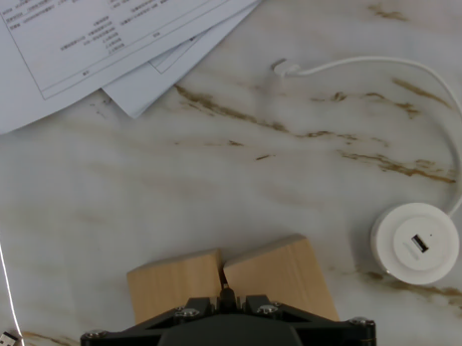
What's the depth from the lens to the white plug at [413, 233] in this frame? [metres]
Around 0.327 m
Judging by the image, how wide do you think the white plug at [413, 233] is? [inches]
Around 2.4 in
